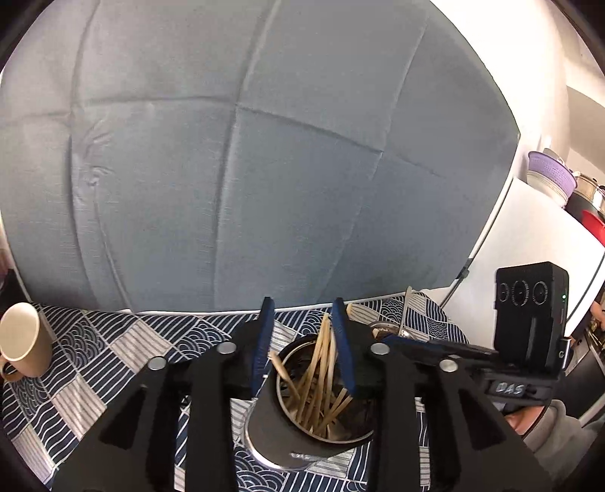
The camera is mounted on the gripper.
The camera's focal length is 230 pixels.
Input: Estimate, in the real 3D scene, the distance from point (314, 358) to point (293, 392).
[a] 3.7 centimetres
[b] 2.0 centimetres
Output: a
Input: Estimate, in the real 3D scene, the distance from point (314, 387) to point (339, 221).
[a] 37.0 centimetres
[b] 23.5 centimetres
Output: b
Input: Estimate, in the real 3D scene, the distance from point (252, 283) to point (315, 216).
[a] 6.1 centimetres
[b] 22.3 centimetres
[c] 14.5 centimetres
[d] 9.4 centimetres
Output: c
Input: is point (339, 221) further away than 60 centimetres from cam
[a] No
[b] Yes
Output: a
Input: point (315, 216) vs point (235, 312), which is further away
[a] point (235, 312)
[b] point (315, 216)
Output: a
